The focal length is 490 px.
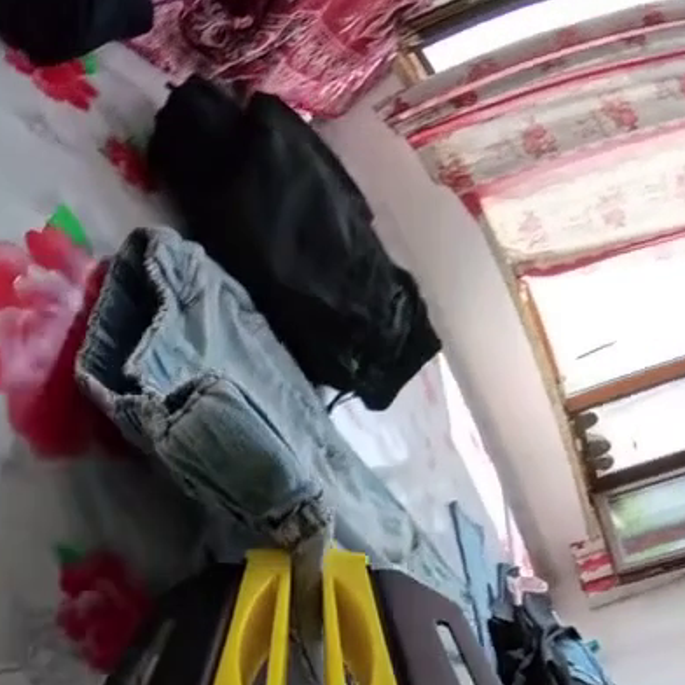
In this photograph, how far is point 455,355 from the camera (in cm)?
217.5

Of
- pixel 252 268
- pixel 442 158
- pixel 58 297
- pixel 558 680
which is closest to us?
pixel 58 297

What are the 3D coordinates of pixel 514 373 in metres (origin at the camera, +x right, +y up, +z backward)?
(0.769, -0.102, -2.194)

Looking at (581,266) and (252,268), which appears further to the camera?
(581,266)

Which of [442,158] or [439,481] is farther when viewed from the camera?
[442,158]

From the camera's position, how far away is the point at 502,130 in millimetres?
1773

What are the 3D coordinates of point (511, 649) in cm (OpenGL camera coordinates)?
(44.9, -73.3, -103.1)

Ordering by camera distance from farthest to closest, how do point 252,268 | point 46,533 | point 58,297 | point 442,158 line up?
1. point 442,158
2. point 252,268
3. point 58,297
4. point 46,533

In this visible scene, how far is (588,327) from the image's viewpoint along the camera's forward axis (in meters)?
2.297

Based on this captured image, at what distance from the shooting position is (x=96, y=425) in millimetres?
329

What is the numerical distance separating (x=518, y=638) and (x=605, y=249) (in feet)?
5.157

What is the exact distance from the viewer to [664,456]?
2.486 m

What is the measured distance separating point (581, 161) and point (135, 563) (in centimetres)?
199.5

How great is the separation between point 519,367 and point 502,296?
34.2 centimetres

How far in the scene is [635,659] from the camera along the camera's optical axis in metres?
1.944

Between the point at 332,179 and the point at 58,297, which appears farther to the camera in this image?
the point at 332,179

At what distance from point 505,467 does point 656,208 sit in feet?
4.579

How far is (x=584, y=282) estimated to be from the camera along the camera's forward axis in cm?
220.7

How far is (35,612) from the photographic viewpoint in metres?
0.209

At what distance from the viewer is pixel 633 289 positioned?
7.129ft

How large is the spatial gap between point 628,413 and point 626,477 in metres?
0.410

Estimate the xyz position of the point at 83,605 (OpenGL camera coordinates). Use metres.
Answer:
(-0.158, -0.144, -0.237)

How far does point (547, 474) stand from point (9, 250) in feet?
8.254
